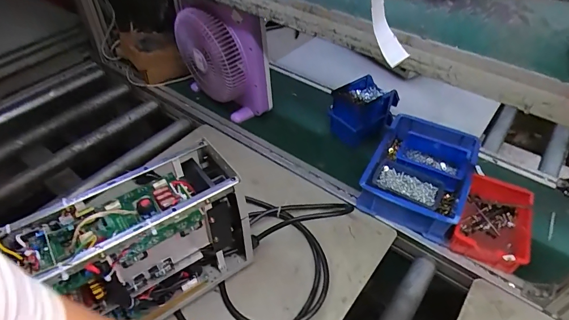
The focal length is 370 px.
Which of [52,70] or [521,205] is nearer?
[521,205]

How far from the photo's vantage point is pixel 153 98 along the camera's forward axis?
3.750 feet

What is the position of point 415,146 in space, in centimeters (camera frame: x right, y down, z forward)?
(32.3, -3.3, 89.9)

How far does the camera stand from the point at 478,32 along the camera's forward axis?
60.2cm

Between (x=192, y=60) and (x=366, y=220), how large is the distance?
63.4 cm

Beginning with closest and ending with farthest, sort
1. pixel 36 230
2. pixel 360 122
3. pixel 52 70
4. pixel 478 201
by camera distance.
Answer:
pixel 36 230 < pixel 478 201 < pixel 360 122 < pixel 52 70

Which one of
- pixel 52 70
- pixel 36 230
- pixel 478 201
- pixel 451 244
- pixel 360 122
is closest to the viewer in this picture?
pixel 36 230

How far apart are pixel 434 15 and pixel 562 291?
0.524 metres

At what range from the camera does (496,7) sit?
0.666 meters

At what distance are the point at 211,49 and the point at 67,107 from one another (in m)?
0.515

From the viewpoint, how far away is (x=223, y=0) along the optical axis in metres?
0.792

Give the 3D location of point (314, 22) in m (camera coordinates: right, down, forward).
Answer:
(0.058, -0.268, 0.714)

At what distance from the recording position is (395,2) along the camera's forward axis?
0.677 metres

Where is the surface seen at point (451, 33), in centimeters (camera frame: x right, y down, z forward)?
(27.3, -20.7, 59.7)

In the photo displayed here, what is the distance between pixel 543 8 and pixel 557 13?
0.080 ft

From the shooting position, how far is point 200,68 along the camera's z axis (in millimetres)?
1012

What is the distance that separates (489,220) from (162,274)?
688mm

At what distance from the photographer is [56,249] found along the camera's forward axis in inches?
20.61

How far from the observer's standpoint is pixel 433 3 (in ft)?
2.206

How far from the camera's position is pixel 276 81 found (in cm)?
119.5

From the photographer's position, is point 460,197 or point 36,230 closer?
point 36,230

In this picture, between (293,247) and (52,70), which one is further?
(52,70)

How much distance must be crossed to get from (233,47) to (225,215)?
1.526 ft
